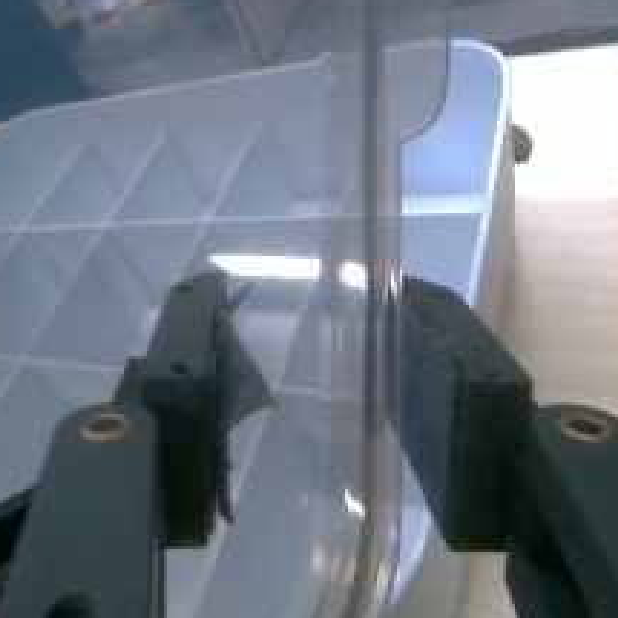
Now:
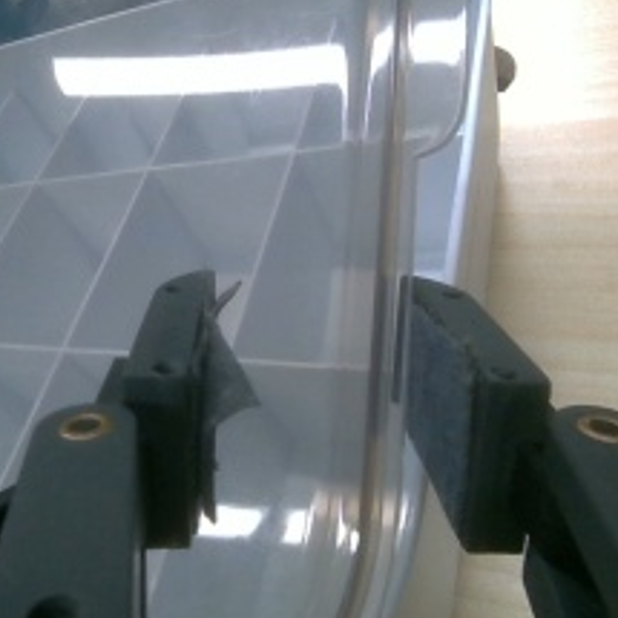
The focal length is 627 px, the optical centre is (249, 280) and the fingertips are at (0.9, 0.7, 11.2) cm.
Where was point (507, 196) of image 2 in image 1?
[519, 262]
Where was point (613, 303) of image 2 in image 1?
[606, 362]
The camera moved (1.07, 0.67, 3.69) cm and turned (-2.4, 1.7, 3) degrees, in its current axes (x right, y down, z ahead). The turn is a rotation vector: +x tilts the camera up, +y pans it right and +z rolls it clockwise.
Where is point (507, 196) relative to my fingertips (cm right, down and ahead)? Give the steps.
Same point in image 1: (519, 262)
Lens distortion: small
Corrected for the turn = (519, 262) rotated by (2.4, -1.7, -3) degrees = (496, 223)
Disparity in y = 223 - 196 = 27 px
Pixels from centre = 223 - 280 = -57 px
Depth = (focal length × move down - pixels from centre × move ahead) / disparity = (627 × 0.67 - (-57) × 3.69) / 27 = (420.09 - (-210.33)) / 27 = 630.42 / 27 = 23.3 cm
Right of the camera = (x - centre x) × depth / focal length = (507 - 249) × 23.3 / 627 = 9.6 cm
Down from the camera = (y - centre y) × depth / focal length = (196 - 280) × 23.3 / 627 = -3.1 cm
From the fingertips = (right, down, depth) - fingertips = (9.6, -3.1, 23.3) - (0.9, 0.7, 11.2) = (8.7, -3.8, 12.1) cm
Between the fingers? no
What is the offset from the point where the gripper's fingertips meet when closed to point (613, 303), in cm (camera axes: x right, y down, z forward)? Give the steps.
Same point in image 1: (606, 362)
Lens distortion: small
Corrected for the turn = (606, 362) rotated by (2.4, -1.7, -3) degrees = (583, 316)
Disparity in x = 583 - 613 = -30 px
Pixels from centre = 583 - 249 = 334 px
Depth = (focal length × move right - pixels from centre × move ahead) / disparity = (627 × 1.07 - 334 × 3.69) / (-30) = (670.89 - 1232.46) / (-30) = -561.57 / (-30) = 18.7 cm
Right of the camera = (x - centre x) × depth / focal length = (613 - 249) × 18.7 / 627 = 10.9 cm
Down from the camera = (y - centre y) × depth / focal length = (303 - 280) × 18.7 / 627 = 0.7 cm
From the fingertips = (right, down, depth) - fingertips = (10.9, 0.7, 18.7) - (0.9, 0.7, 11.2) = (10.0, 0.0, 7.5) cm
Between the fingers? no
